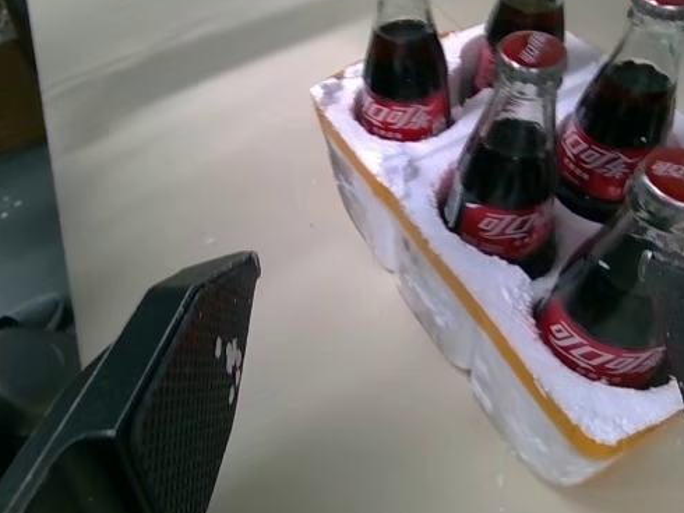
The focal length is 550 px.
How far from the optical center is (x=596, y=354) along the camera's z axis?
20.6cm

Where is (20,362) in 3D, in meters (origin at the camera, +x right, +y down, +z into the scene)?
(-0.267, 0.088, 0.473)

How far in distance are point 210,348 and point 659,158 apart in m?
0.151

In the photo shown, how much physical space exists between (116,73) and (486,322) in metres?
0.441

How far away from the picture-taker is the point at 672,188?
0.518 feet

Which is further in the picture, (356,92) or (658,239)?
(356,92)

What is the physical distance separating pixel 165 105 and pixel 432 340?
318 mm

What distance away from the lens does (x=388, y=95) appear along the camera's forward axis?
0.289m

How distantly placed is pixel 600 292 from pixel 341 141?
166 millimetres

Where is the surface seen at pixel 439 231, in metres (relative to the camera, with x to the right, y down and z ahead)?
(0.046, -0.012, 0.258)

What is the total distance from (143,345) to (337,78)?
11.37 inches

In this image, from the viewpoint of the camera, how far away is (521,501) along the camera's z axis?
0.274 metres

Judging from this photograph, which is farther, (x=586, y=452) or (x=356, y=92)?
(x=356, y=92)

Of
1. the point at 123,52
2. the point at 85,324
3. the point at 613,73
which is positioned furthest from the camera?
the point at 123,52

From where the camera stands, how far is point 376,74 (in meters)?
0.287

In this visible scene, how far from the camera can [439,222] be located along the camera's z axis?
0.262 metres

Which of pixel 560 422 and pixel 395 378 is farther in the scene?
pixel 395 378

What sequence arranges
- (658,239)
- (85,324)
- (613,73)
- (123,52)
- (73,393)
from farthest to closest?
(123,52)
(85,324)
(613,73)
(658,239)
(73,393)

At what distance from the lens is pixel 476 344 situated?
0.852ft

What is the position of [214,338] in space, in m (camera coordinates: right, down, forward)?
(-0.018, 0.012, 0.079)

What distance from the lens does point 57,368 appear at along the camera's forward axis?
501mm

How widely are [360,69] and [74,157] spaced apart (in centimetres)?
25.9

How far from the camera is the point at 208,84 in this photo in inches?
19.62
